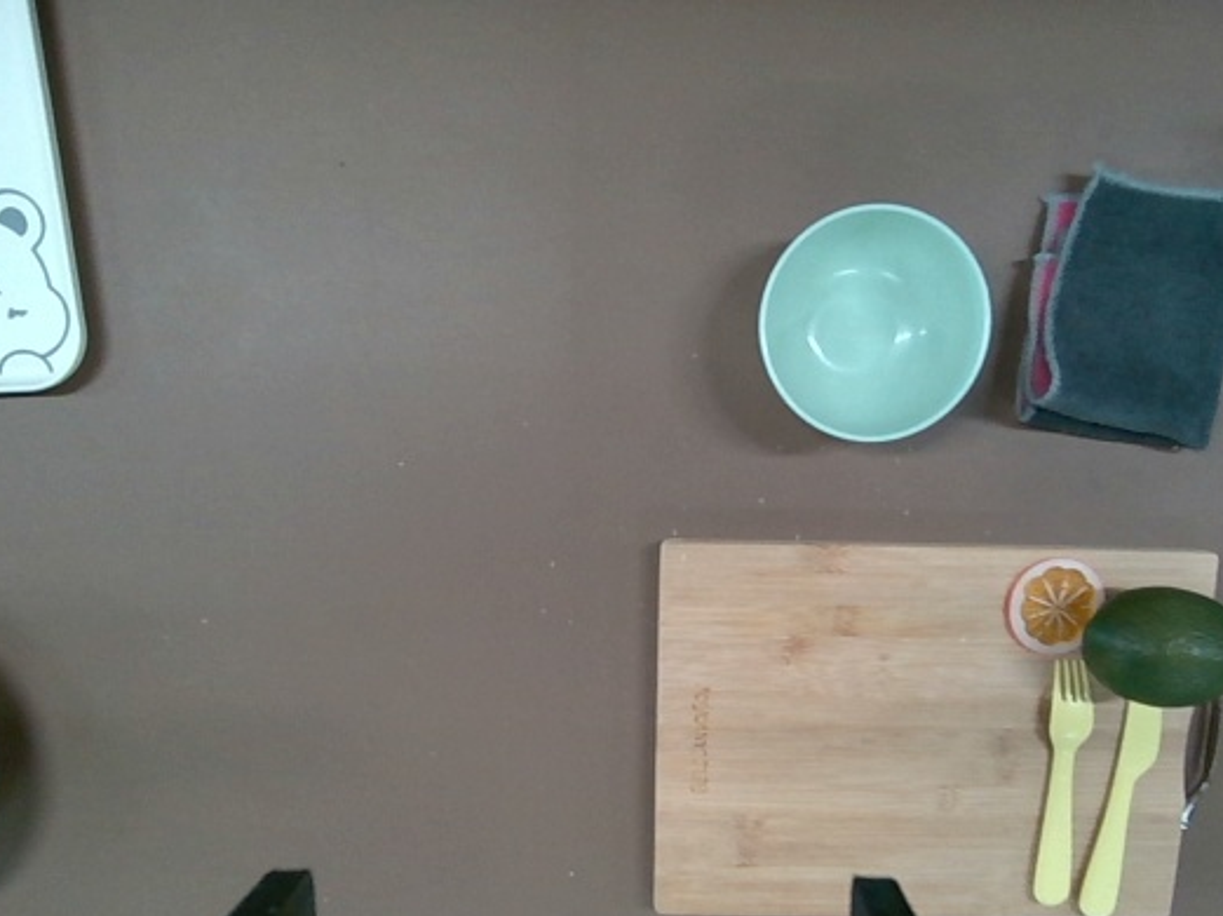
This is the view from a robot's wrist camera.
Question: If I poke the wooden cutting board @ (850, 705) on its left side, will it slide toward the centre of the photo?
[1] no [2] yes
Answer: 1

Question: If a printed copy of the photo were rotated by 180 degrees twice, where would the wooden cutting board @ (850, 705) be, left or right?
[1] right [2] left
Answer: 1

